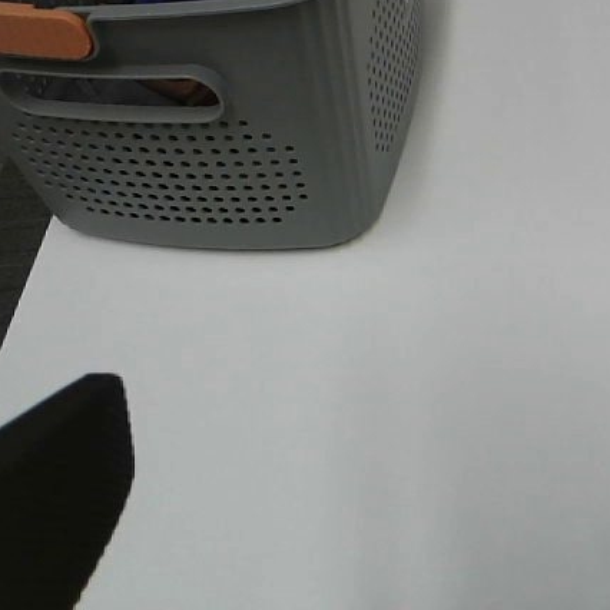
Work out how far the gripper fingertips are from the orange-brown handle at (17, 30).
29.9 centimeters

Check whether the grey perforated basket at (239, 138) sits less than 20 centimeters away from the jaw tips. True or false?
false

